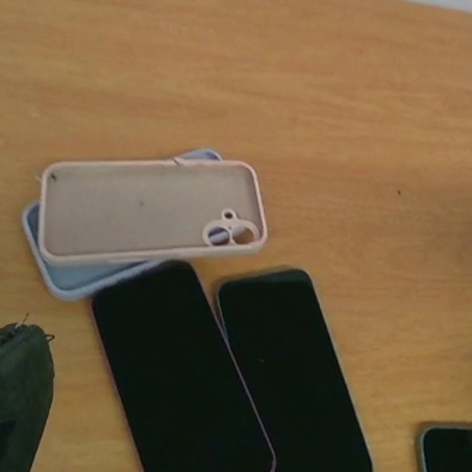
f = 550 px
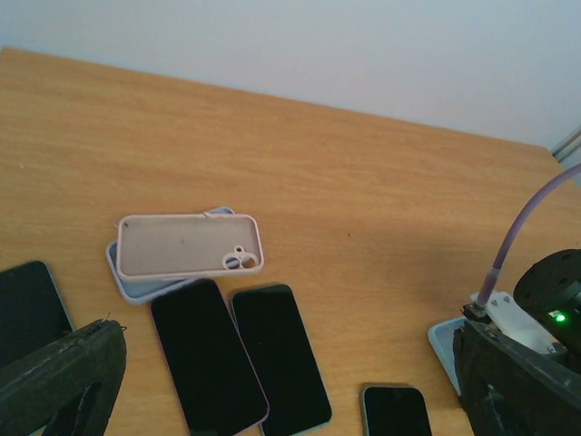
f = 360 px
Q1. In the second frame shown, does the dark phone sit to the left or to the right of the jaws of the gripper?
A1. right

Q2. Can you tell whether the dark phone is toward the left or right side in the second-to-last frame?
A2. right

